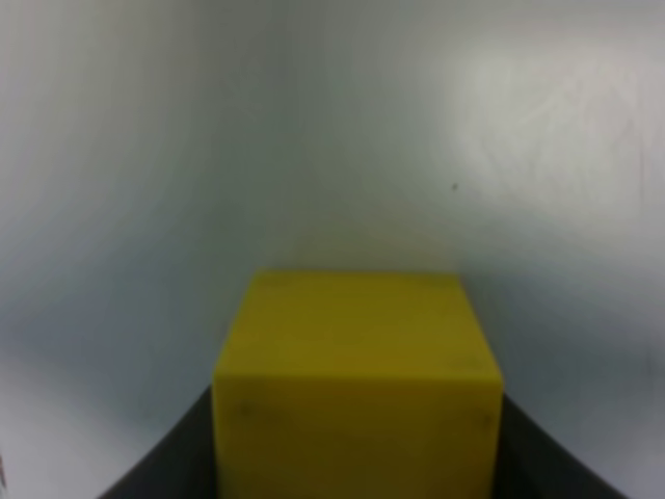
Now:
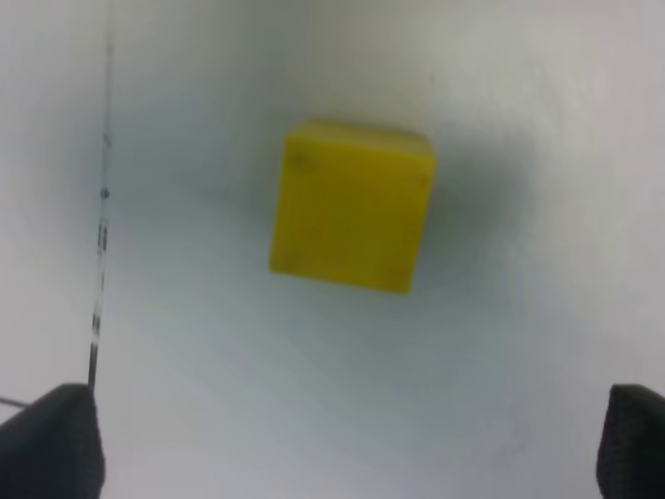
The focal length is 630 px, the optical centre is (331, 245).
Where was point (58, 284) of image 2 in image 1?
out of view
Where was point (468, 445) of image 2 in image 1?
out of view
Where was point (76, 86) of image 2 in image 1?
out of view
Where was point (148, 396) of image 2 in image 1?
out of view
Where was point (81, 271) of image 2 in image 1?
[1, 498]
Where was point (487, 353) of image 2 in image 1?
out of view
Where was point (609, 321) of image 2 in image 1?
out of view
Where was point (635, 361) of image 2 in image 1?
out of view
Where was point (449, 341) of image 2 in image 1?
out of view
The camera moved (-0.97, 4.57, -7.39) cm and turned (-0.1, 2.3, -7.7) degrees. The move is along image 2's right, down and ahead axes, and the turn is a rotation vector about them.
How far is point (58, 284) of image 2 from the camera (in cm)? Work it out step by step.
Same point in image 1: out of view, so can't triangulate
Estimated depth ≈ 24.8 cm
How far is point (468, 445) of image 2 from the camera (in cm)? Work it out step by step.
Same point in image 1: out of view, so can't triangulate
Estimated depth ≈ 25.3 cm
